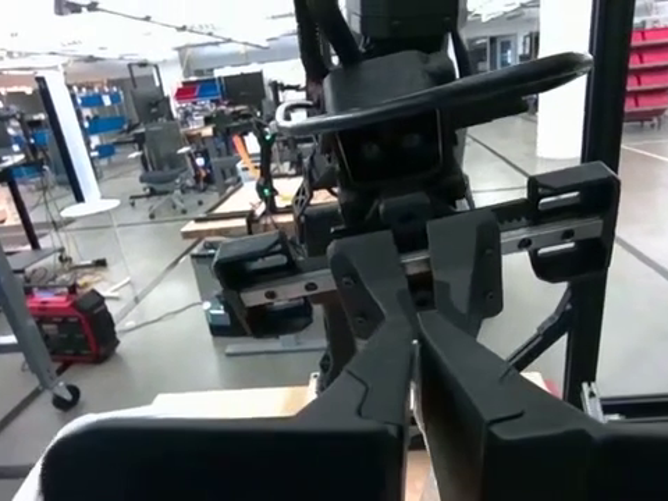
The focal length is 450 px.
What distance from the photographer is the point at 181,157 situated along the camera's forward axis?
5375mm

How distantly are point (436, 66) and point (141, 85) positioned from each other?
19.019ft

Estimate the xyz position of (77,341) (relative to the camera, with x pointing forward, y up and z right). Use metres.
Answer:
(2.552, -0.499, -1.401)

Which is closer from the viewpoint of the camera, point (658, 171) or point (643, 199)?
point (643, 199)

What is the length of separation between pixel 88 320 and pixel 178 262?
1.431 m

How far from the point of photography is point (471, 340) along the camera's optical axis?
3.32 inches

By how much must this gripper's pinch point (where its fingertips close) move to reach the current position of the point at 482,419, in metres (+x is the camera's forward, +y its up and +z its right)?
(-0.050, -0.002, 0.002)

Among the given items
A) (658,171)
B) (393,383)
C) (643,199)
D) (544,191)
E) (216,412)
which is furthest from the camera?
(658,171)

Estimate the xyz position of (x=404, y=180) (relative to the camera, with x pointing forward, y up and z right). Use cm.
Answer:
(20.4, 3.2, 3.2)

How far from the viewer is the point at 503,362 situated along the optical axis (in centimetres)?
7.4

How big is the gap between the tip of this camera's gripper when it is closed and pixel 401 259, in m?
0.090

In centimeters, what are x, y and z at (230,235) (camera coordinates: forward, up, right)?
(220.9, 7.0, -49.4)

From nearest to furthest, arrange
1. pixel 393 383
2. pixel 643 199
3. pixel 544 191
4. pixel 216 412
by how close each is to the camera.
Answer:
pixel 393 383 < pixel 544 191 < pixel 216 412 < pixel 643 199

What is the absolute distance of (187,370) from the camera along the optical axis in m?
2.391

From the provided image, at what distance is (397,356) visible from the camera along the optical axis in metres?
0.078

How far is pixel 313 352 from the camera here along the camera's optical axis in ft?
7.882

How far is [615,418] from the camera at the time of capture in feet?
2.309

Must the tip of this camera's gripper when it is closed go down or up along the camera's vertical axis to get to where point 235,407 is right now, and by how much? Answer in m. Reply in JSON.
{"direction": "down", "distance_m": 0.278}

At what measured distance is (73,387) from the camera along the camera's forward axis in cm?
228.2

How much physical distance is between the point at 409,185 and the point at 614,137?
43.8 centimetres

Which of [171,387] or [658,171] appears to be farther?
[658,171]

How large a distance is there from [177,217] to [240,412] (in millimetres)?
4622

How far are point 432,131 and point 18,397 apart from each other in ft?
9.314

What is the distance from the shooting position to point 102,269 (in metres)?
3.861

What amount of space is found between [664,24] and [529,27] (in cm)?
176.1

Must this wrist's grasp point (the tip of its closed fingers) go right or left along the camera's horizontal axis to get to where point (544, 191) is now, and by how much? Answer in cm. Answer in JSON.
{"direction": "right", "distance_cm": 7.5}

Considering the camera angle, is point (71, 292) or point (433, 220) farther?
point (71, 292)
